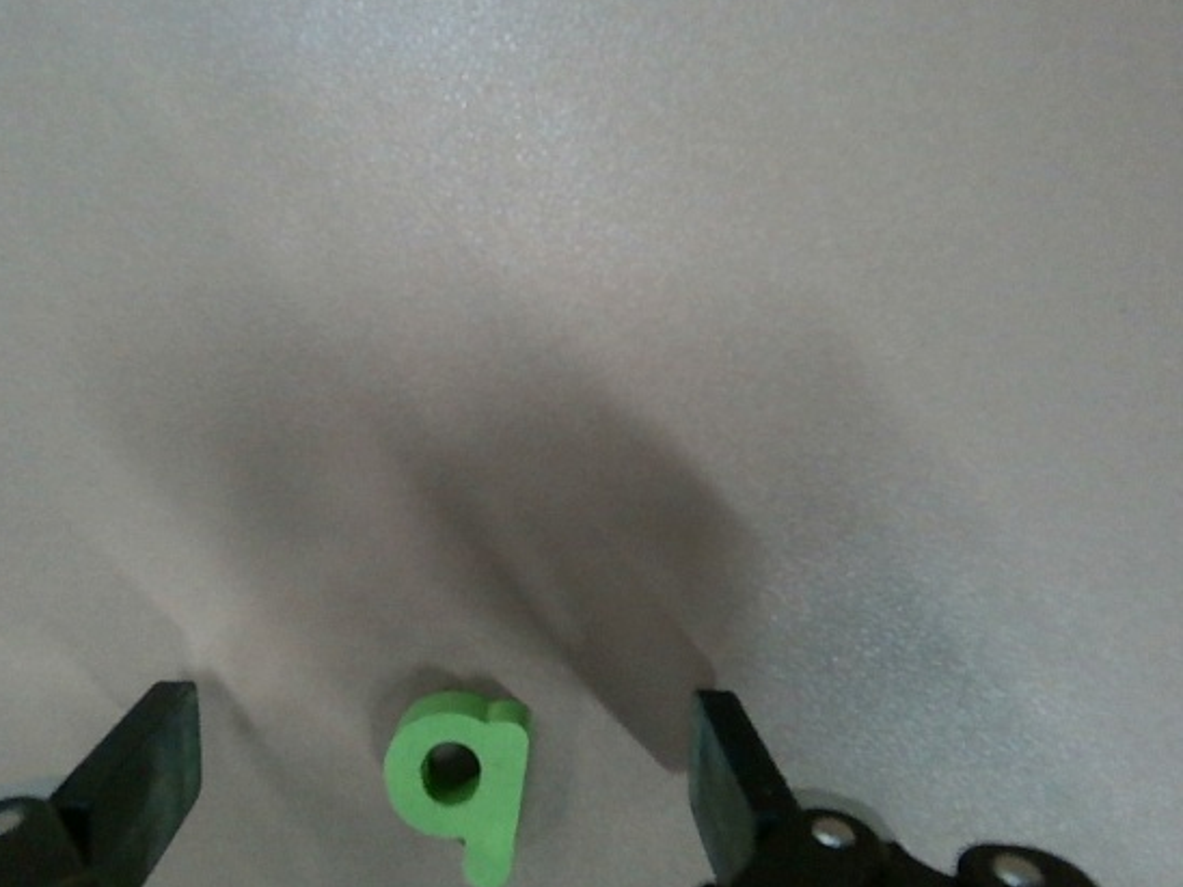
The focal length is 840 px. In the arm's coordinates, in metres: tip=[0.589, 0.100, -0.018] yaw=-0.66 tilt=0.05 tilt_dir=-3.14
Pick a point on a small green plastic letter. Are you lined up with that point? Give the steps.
Small green plastic letter: pixel (460, 743)
Where the gripper would land: (446, 729)
Offset right in the picture ≈ 0.004 m
Offset up in the picture ≈ 0.004 m
Picture right, in the arm's axes = (cos(yaw), sin(yaw)) = (cos(-0.66), sin(-0.66)) = (0.790, -0.613)
Picture up, in the arm's axes = (-sin(yaw), cos(yaw)) = (0.613, 0.790)
Move = offset right × picture right + offset up × picture up = 0.004 × (0.790, -0.613) + 0.004 × (0.613, 0.790) = (0.006, 0.001) m
Target = tip + move = (0.589, 0.100) + (0.006, 0.001) = (0.595, 0.101) m
Distance to move = √(0.006² + 0.001²) = 0.006 m
Lined up (within 0.02 m)? 0.006 < 0.02, so yes
